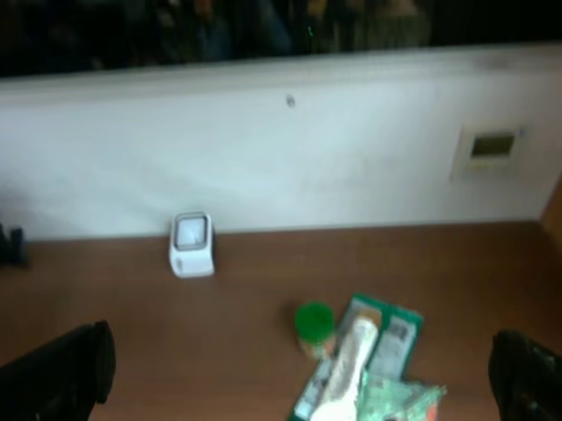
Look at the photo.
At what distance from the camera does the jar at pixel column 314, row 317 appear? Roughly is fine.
64 centimetres
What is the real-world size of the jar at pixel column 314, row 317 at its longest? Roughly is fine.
10 centimetres
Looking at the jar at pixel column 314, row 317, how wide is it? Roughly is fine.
6 centimetres
